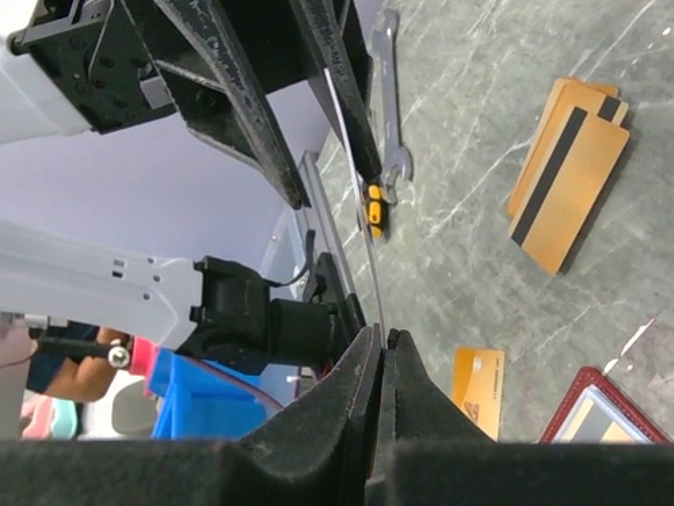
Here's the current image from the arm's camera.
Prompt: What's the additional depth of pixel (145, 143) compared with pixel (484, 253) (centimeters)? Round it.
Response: 36

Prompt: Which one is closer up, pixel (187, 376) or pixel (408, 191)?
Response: pixel (408, 191)

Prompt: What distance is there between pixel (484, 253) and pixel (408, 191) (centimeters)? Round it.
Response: 14

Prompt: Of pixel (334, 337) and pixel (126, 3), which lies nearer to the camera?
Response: pixel (126, 3)

